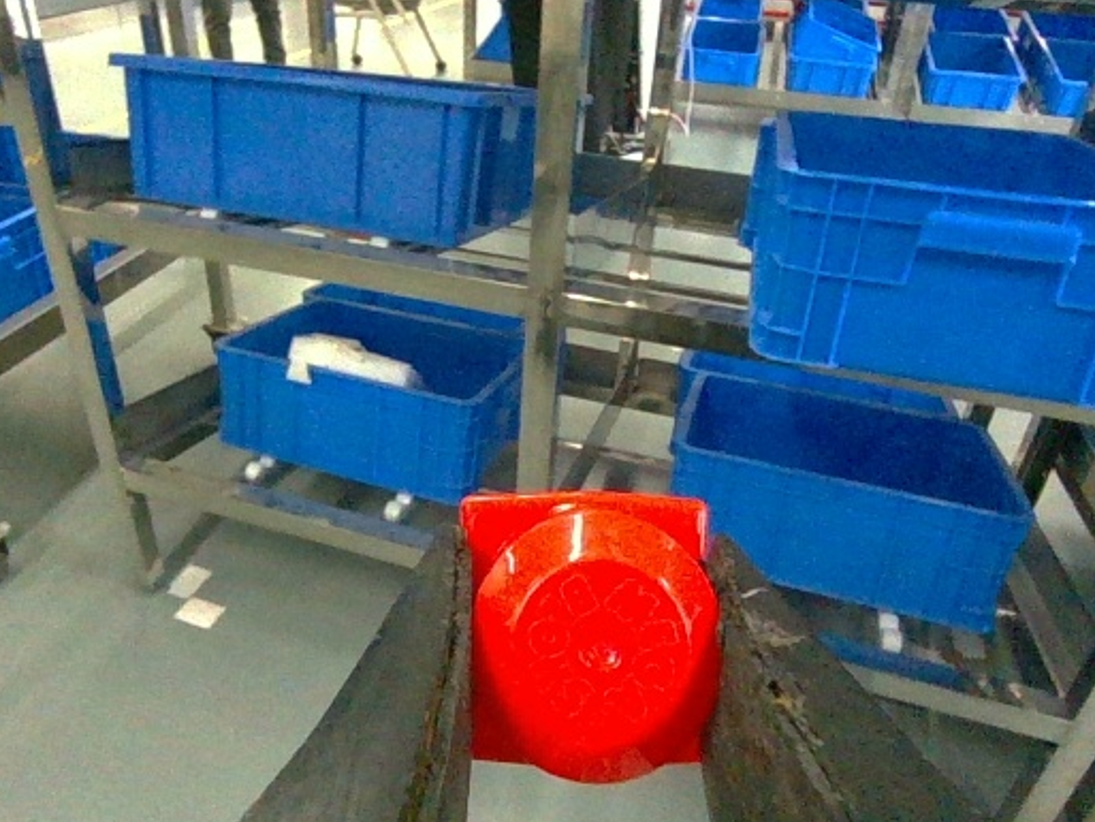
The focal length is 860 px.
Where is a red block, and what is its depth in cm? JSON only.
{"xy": [592, 639], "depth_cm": 8.5}
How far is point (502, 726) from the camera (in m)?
0.086
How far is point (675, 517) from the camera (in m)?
0.093
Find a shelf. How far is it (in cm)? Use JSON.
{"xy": [553, 248], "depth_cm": 87.7}
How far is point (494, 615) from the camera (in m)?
0.086
